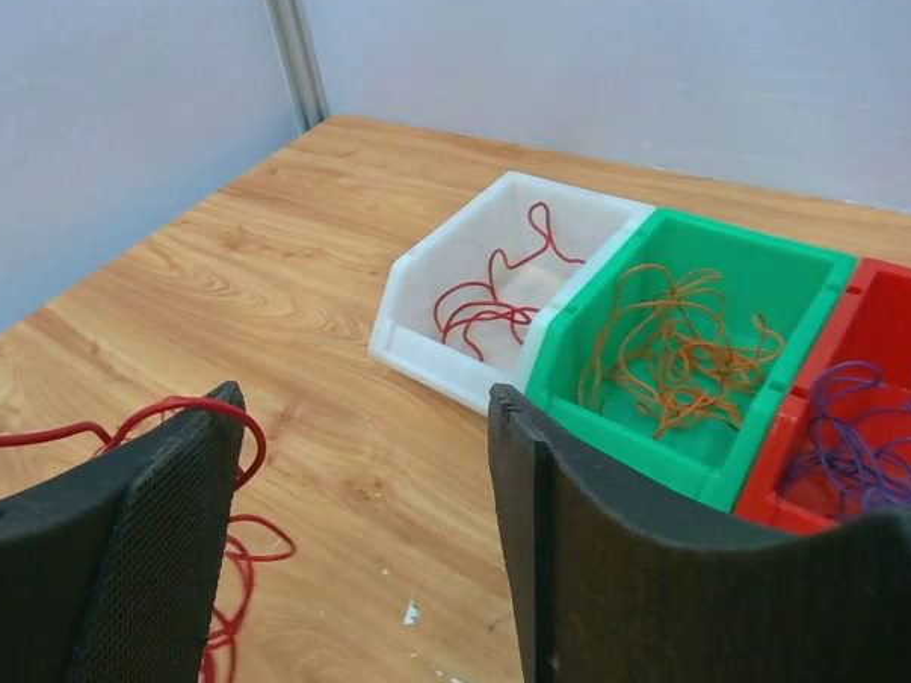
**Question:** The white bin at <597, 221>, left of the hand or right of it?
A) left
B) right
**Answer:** B) right

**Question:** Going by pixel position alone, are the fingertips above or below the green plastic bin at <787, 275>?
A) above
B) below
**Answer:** B) below

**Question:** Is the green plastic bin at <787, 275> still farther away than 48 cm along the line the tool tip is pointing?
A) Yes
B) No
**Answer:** B) No

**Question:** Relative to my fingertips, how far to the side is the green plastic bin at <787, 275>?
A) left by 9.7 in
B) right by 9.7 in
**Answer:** B) right by 9.7 in

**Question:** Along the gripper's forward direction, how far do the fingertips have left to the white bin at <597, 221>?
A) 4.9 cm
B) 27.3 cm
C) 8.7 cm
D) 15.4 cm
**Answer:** B) 27.3 cm

